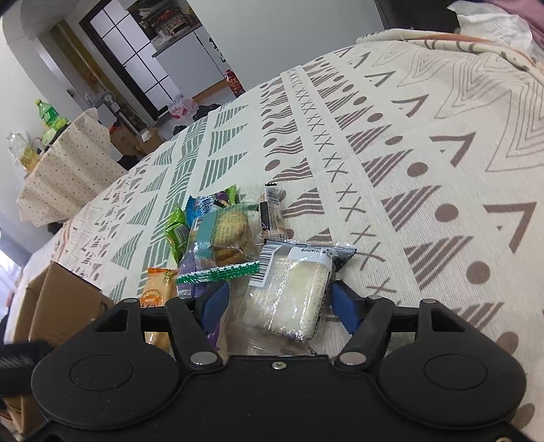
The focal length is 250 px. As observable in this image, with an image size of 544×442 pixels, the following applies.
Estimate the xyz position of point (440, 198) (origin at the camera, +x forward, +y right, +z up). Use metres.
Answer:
(0.147, 0.109, 0.016)

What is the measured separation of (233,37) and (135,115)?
2314 mm

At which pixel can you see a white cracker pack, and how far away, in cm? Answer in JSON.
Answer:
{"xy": [292, 292], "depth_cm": 12.4}

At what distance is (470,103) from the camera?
164 millimetres

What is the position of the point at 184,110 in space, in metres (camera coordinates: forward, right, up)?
(2.169, -0.913, 1.090)

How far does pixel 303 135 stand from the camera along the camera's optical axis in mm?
272

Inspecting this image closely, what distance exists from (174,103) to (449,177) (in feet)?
8.505

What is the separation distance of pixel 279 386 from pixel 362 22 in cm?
155.3

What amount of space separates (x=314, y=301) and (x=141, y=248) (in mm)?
267

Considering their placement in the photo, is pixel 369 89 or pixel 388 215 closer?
pixel 388 215

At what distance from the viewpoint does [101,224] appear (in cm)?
46.9

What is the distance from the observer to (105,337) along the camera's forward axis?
0.180 feet

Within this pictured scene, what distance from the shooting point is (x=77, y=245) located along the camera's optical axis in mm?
481

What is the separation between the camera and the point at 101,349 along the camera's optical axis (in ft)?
0.163

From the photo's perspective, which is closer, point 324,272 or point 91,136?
point 324,272

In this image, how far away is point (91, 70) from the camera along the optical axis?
6.729 feet

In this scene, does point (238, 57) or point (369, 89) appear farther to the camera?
point (238, 57)

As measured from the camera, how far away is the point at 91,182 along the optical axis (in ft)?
2.466
